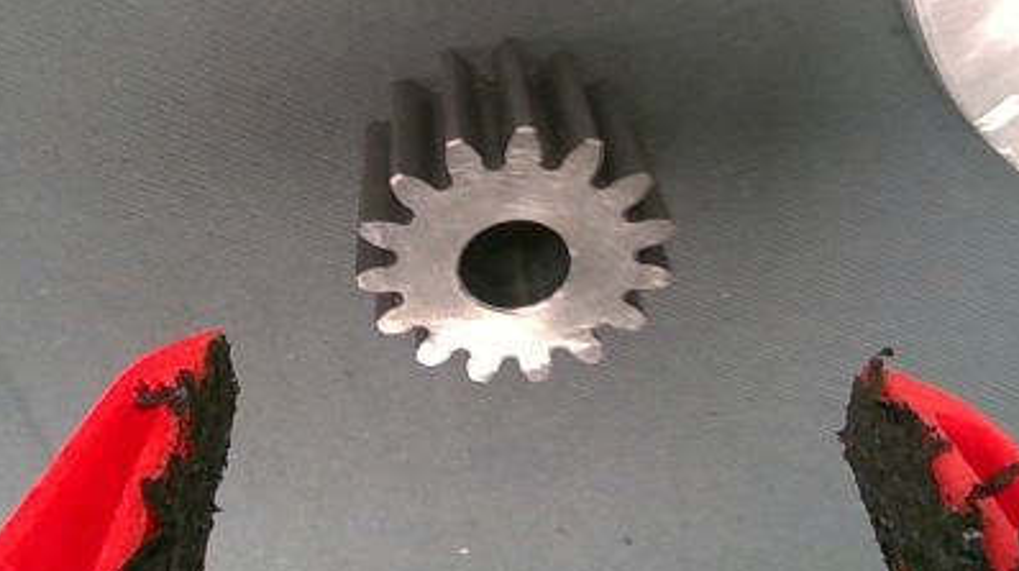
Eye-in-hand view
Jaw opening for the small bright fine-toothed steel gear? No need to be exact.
About 41 mm, judging by the image.
